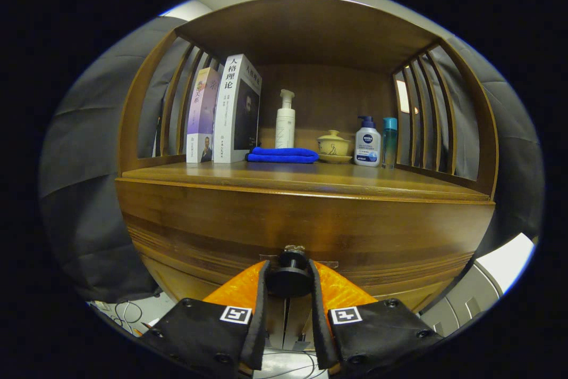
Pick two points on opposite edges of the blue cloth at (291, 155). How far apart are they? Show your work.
Actual span ≈ 13.5 cm
Edge pixels: (247, 154), (318, 156)
Span in pixels = √((318 − 247)² + (156 − 154)²) = 71 px
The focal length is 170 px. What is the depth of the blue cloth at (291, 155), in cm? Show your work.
Depth = focal length × actual span / span in pixels = 170 × 13.5 / 71 = 32.3 cm
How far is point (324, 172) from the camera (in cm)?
22.3
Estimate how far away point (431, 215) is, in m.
0.133
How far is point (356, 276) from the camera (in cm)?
15.7
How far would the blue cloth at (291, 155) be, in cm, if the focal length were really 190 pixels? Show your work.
Depth = focal length × actual span / span in pixels = 190 × 13.5 / 71 = 36.1 cm
